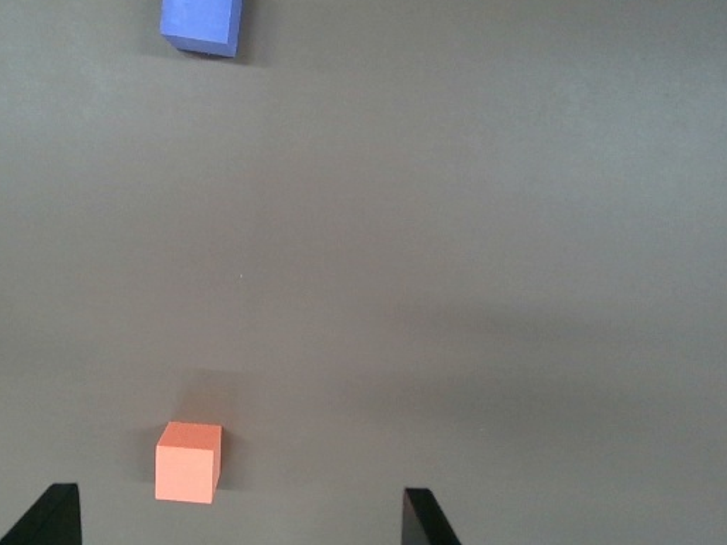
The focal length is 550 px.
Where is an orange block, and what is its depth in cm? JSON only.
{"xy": [188, 448], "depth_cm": 57.1}
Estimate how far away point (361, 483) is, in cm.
63.5
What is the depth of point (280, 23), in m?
0.520
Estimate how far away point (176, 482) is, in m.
0.577
